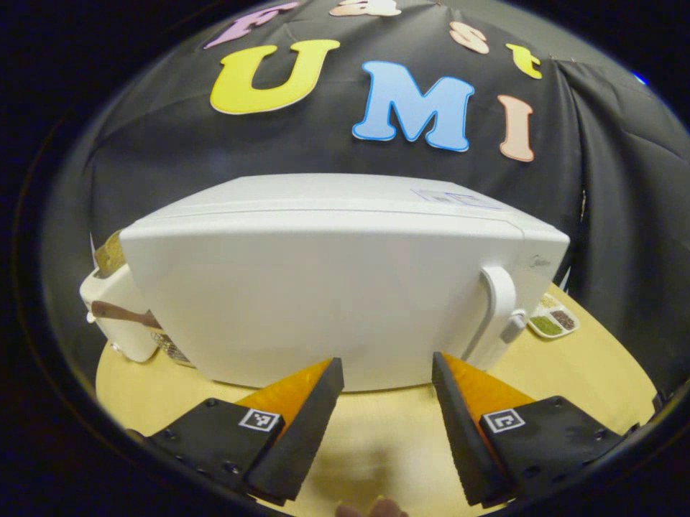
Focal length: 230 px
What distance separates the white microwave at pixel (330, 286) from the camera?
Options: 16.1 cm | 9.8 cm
16.1 cm
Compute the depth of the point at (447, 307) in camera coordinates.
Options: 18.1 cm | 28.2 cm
18.1 cm
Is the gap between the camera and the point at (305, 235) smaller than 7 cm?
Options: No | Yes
No
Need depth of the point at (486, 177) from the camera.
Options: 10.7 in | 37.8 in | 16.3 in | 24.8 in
24.8 in
